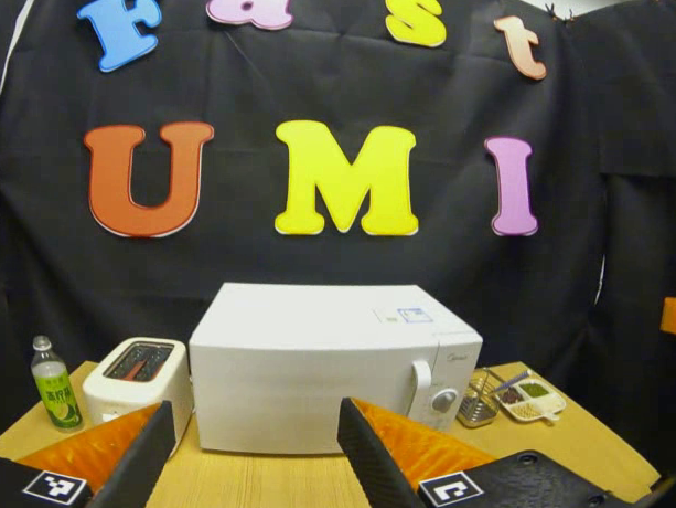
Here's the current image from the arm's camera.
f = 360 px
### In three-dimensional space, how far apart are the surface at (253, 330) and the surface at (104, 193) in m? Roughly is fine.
0.52

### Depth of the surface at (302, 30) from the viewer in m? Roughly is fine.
0.72

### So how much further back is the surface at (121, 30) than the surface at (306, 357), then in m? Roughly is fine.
0.17

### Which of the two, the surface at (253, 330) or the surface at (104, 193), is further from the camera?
surface at (104, 193)

